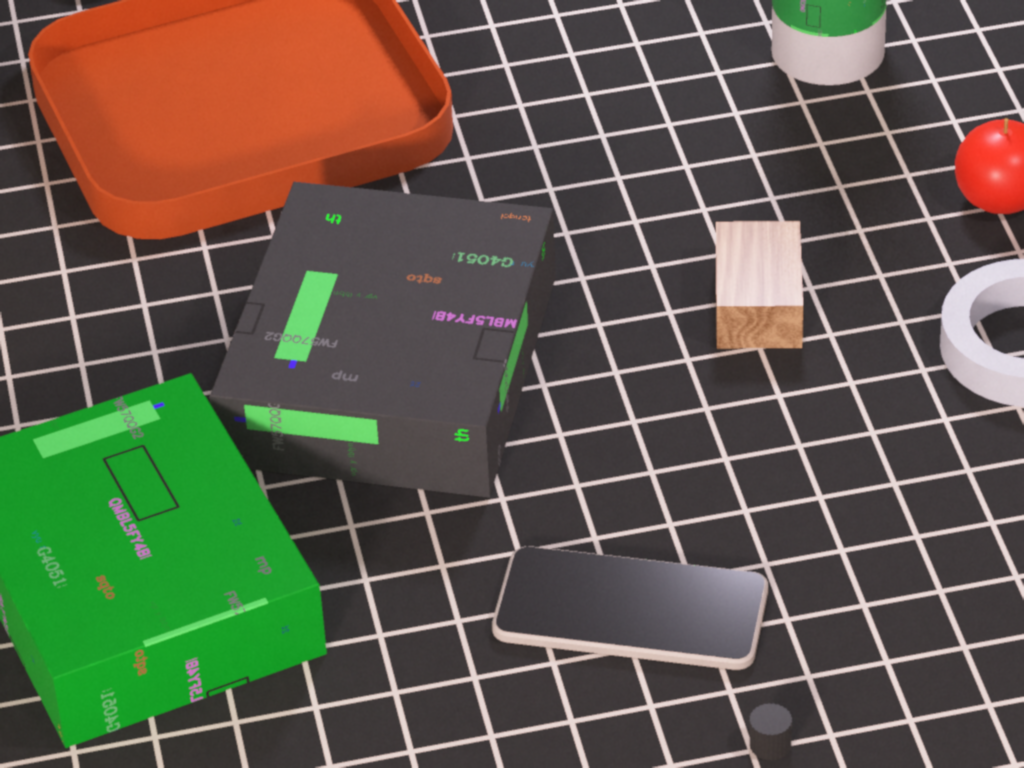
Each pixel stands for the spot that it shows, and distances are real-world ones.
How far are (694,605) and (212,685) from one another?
277 mm

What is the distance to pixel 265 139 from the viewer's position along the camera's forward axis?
2.408 metres

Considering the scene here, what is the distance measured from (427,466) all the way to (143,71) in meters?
0.458

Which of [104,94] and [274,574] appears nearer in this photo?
[274,574]

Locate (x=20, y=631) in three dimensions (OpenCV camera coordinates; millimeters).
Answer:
(-275, 138, 2038)

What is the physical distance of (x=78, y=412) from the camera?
213.9cm

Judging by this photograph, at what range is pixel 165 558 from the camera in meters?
2.047

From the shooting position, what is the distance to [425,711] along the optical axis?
6.666 feet

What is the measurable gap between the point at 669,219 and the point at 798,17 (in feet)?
0.577

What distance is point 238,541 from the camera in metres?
2.055

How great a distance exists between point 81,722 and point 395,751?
0.174 m

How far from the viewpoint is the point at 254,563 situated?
2.041 metres

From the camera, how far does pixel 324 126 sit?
2.416 metres

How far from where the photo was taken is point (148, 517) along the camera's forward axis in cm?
207.2

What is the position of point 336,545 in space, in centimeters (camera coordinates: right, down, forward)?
(-10.3, 9.4, 213.1)

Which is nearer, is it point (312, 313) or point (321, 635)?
point (321, 635)
